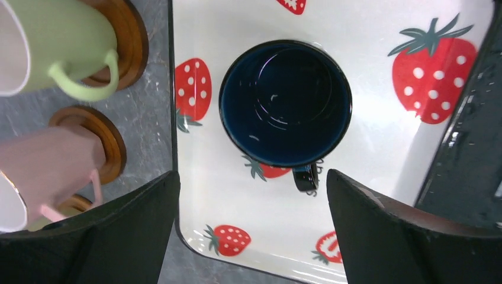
The forward offset of the darker coaster at [80, 115] from the gripper's fingertips along the approach axis is 5.7in.
The separation between the fingertips and the green cup at [58, 38] measures 7.3in.
Straight-line range from the fingertips to the dark blue cup at [286, 97]: 4.8in.
The lateral move that lines the hand up with the darker coaster at [80, 115] is 8.3in to the left.
